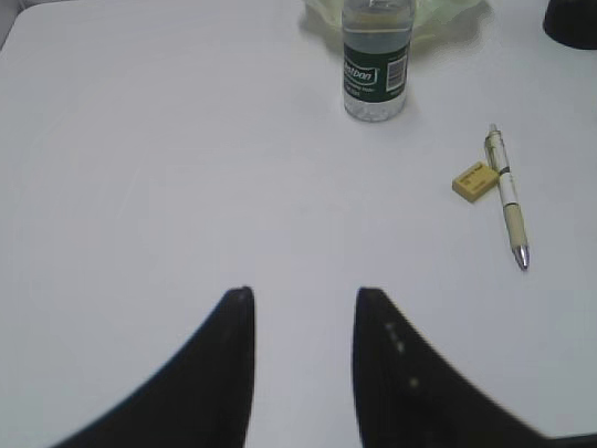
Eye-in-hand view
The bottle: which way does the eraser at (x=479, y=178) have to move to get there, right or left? left
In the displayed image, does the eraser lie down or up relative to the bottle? down
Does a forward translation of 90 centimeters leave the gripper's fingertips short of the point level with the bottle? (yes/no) no
